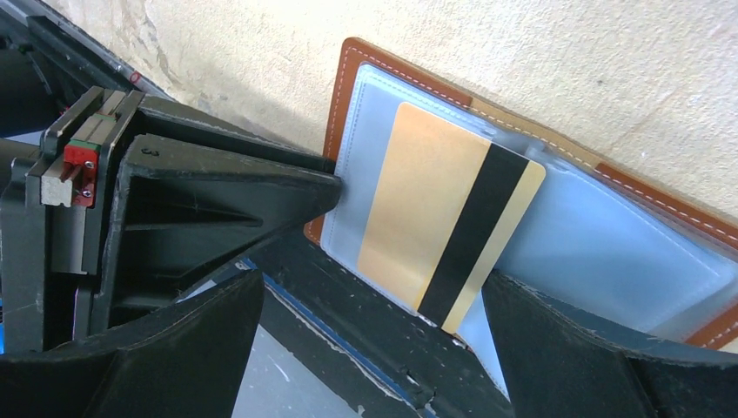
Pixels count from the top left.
which nearer the surface at column 345, row 361 or the surface at column 538, row 157 - The surface at column 538, row 157
estimated depth of the surface at column 60, row 17 - 277 mm
d_depth(the surface at column 488, row 124, the surface at column 716, row 32) - 34 mm
range to the surface at column 421, row 62 - 135 mm
camera-to-surface at column 164, row 155 distance - 121 mm
Euclidean distance the surface at column 716, row 32 to the surface at column 164, row 155 - 155 mm
the surface at column 488, row 124 / the surface at column 60, row 17 distance - 332 mm
